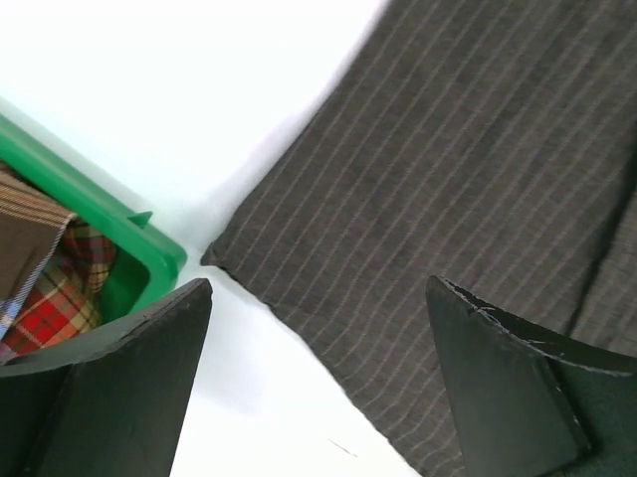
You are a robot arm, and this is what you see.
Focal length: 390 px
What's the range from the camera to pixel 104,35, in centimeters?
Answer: Looks like 25.8 cm.
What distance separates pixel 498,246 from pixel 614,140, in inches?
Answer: Best guess: 3.6 in.
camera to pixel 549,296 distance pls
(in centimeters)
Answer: 24.9 cm from the camera.
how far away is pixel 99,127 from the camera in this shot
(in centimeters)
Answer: Pixel 99,127 sits about 26.6 cm away.
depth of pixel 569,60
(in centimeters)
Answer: That's 23.1 cm.
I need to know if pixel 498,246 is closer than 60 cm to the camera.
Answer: yes
